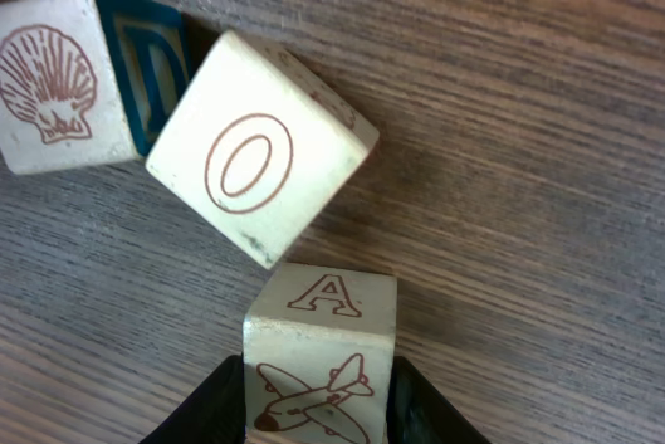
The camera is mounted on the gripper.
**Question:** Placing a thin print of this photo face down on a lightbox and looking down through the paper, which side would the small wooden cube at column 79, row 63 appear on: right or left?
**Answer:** Right

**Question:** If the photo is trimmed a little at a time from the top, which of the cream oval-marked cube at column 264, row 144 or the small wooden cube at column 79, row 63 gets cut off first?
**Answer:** The small wooden cube

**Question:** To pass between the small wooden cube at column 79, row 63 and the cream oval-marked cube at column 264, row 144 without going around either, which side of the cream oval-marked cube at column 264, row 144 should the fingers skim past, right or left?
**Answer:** Left

